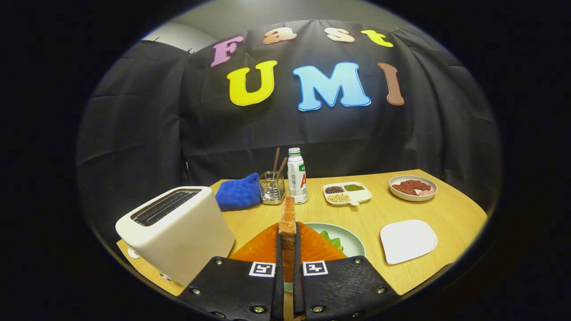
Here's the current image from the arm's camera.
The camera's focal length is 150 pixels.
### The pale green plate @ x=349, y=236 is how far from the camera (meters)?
Roughly 0.264 meters.

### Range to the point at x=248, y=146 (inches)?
Roughly 31.6 inches.

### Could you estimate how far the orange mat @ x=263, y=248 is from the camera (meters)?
Roughly 0.091 meters.

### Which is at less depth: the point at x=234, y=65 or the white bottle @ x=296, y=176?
The white bottle @ x=296, y=176.

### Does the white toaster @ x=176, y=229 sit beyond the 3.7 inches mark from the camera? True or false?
True.

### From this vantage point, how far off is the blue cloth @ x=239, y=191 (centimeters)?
Roughly 50.8 centimeters.

